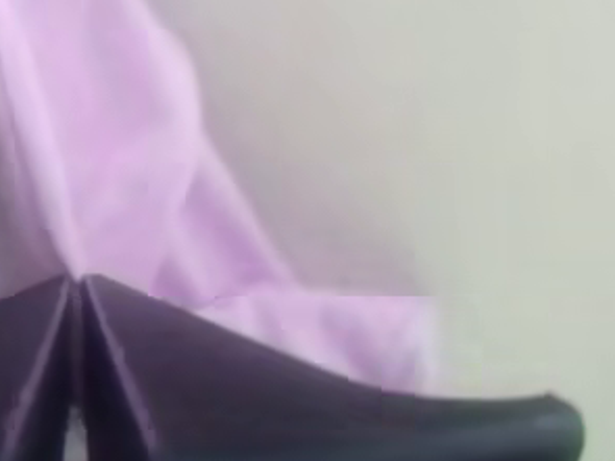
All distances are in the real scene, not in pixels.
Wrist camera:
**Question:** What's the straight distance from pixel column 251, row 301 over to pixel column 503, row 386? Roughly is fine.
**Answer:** 4 in

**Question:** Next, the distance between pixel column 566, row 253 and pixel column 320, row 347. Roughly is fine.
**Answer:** 4 in

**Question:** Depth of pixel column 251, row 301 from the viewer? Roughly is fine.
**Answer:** 9 in

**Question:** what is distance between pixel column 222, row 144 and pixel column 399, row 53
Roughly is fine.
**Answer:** 3 in

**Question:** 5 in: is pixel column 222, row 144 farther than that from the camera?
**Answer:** yep

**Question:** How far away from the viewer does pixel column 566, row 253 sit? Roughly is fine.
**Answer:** 10 in

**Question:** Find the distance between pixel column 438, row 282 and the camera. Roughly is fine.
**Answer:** 10 in

